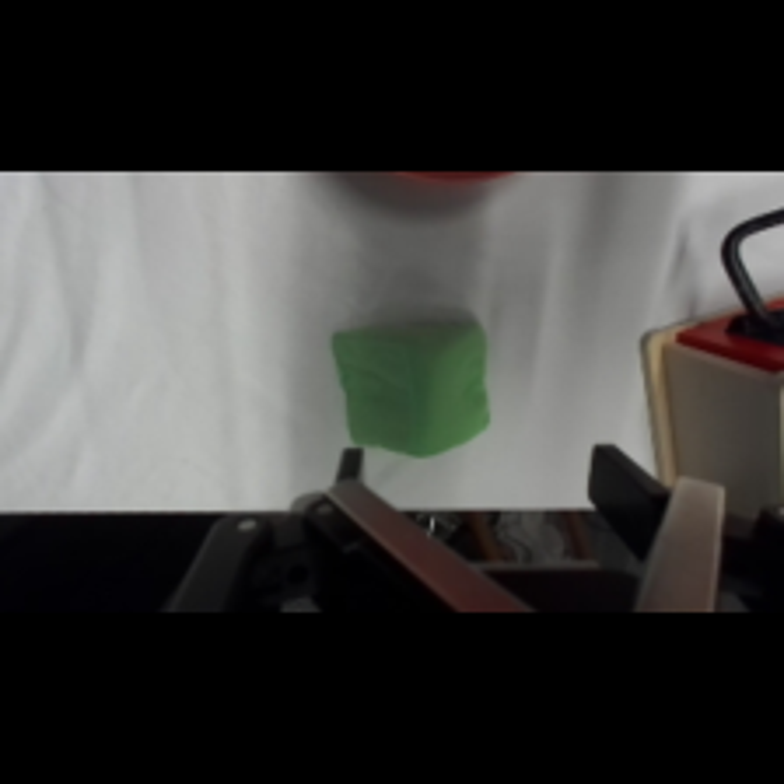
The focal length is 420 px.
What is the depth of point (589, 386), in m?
0.303
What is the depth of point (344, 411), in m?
0.301
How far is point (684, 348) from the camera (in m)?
0.269
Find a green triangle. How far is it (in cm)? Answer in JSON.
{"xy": [414, 386], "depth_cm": 25.5}
